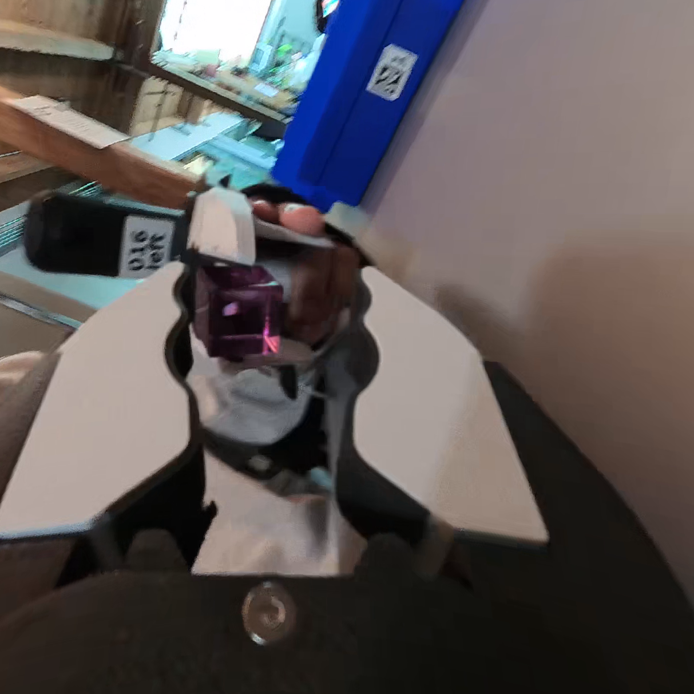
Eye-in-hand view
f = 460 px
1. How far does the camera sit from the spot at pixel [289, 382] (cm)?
23.2
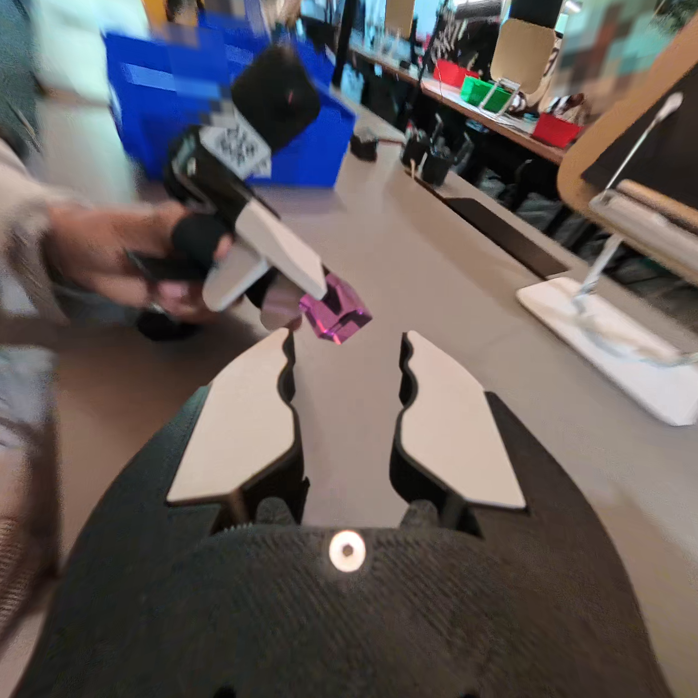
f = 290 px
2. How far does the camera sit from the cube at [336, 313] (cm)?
14.1
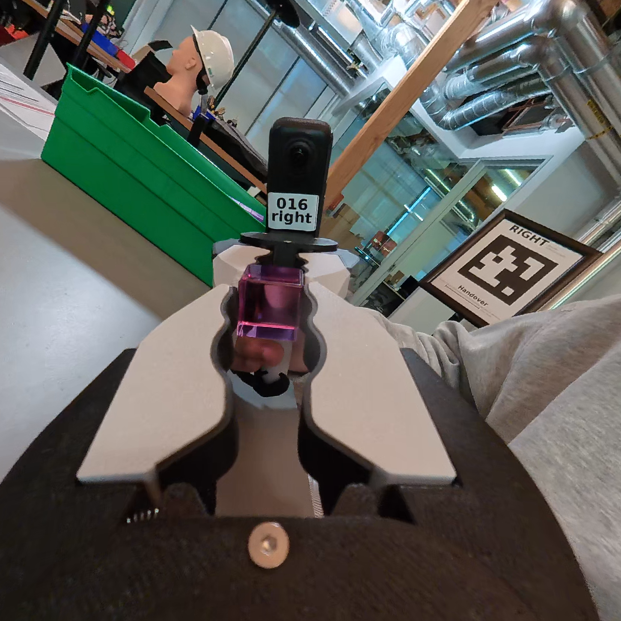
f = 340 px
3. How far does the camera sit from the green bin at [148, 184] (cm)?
36.3
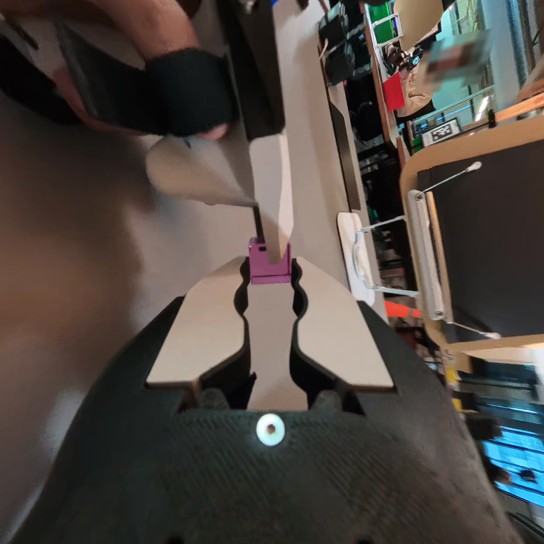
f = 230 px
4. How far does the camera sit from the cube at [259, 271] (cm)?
13.0
